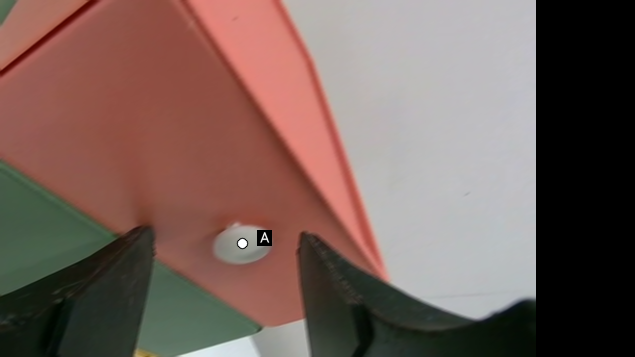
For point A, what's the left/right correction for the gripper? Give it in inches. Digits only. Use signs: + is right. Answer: +0.3
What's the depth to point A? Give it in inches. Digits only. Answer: 6.0
